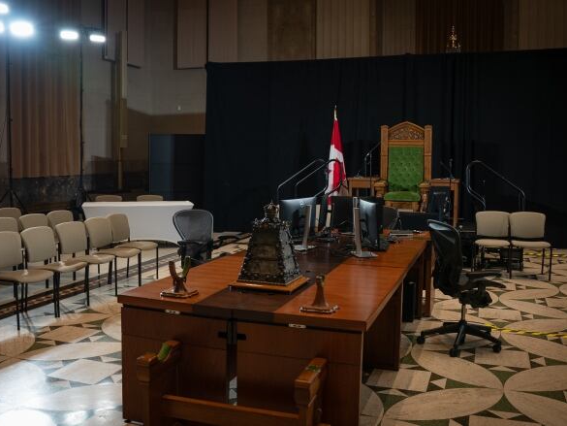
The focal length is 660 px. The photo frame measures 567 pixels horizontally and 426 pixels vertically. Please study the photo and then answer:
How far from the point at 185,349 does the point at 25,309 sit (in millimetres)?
3435

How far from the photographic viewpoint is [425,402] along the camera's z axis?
421 cm

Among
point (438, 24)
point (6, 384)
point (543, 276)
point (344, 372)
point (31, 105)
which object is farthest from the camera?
point (438, 24)

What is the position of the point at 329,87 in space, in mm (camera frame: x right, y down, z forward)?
(872, -2397, 12607)

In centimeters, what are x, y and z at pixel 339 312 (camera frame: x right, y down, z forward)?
(29, 52, 342)

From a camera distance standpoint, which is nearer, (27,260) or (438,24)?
(27,260)

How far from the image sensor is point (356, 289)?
4.01 meters

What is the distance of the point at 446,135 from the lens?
11.8m

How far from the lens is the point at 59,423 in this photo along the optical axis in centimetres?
382

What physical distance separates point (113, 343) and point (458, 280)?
2.83 m

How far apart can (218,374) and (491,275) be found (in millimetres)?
2507

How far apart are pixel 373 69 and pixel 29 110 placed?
628cm

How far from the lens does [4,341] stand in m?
5.41

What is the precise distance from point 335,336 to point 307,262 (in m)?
1.74

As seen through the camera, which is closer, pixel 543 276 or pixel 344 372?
pixel 344 372

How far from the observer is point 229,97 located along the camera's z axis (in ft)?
43.5

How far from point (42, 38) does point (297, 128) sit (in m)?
4.99

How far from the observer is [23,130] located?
11.5 meters

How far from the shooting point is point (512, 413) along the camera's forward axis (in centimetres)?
404

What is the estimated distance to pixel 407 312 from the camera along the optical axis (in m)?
6.11

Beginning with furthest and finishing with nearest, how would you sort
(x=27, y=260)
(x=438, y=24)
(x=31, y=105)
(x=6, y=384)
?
1. (x=438, y=24)
2. (x=31, y=105)
3. (x=27, y=260)
4. (x=6, y=384)

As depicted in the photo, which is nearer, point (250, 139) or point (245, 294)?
point (245, 294)

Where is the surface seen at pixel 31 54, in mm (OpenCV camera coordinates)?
(-4457, -2794, 11556)
